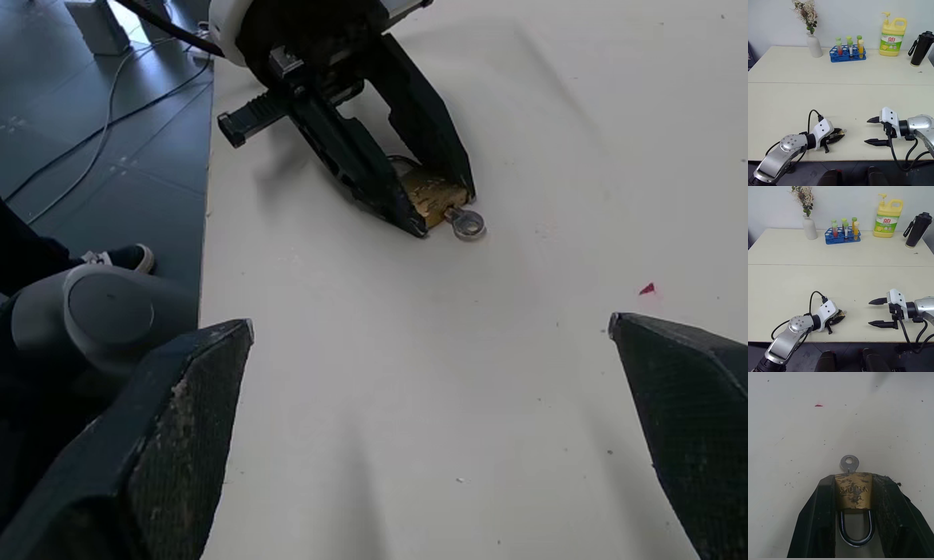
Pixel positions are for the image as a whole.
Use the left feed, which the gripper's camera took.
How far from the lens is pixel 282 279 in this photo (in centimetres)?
21.2

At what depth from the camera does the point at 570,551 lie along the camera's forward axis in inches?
5.43

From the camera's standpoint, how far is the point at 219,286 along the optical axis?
21.5cm

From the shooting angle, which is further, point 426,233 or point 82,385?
point 82,385

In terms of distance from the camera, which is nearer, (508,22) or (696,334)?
(696,334)

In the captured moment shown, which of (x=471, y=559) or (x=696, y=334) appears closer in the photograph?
(x=696, y=334)

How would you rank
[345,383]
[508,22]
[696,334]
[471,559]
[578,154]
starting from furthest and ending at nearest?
1. [508,22]
2. [578,154]
3. [345,383]
4. [471,559]
5. [696,334]

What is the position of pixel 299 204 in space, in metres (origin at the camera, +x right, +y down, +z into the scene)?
(-0.033, -0.034, 0.233)

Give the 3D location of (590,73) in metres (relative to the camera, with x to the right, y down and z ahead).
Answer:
(0.105, -0.101, 0.254)

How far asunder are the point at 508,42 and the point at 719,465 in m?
0.26

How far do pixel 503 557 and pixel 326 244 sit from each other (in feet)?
0.43

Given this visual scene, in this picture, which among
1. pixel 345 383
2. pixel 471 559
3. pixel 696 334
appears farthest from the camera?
pixel 345 383

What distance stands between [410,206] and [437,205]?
1.2 centimetres

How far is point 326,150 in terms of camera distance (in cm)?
21.1

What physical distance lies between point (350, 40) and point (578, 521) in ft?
0.59

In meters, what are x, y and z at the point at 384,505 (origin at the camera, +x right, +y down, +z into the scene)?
(0.003, 0.067, 0.155)

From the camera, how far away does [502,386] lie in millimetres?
170

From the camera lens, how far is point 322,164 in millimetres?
245

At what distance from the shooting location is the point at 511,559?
0.456ft

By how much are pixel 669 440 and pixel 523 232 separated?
0.13 meters

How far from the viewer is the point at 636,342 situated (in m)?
0.10

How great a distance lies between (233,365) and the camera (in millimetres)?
93

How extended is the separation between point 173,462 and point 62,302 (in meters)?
0.31
